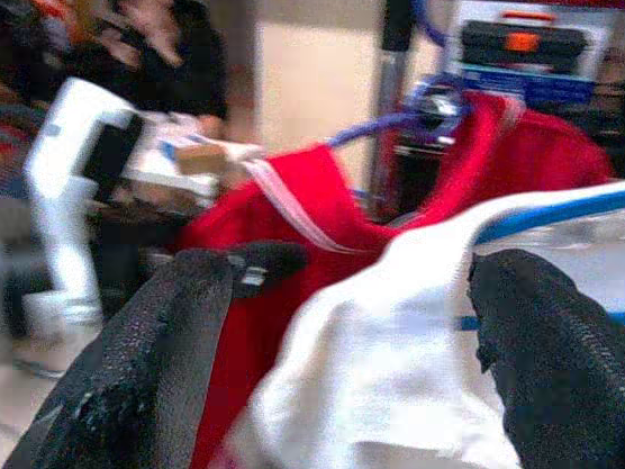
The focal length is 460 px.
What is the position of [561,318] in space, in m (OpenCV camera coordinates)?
(0.040, 0.013, 0.072)

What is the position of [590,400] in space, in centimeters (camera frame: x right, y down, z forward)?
(3.9, 2.3, 6.4)

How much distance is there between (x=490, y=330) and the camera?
3.73 inches

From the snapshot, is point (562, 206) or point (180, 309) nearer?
point (180, 309)

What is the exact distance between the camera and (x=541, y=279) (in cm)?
8.2

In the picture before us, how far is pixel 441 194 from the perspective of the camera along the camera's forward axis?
0.282 m

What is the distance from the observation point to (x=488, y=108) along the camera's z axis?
30.7cm

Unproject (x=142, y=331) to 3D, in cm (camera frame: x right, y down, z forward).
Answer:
(-2.5, 1.4, 6.7)

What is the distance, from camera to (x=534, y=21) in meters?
0.989

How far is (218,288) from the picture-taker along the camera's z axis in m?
0.095

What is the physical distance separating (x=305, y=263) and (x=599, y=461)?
0.716ft

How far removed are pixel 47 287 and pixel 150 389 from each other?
0.174 meters

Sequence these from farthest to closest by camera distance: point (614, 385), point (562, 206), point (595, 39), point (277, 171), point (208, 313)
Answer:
point (595, 39) > point (277, 171) > point (562, 206) > point (208, 313) > point (614, 385)

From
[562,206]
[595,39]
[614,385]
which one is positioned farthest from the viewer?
[595,39]

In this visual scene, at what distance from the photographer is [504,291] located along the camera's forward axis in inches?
3.53

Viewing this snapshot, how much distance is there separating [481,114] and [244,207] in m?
0.173

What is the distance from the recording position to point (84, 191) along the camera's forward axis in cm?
20.5

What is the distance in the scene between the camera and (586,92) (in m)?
0.914

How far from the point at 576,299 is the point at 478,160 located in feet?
0.746

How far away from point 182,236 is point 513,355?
20.0 centimetres

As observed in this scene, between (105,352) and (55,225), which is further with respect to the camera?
(55,225)

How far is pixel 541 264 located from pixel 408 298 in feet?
0.216
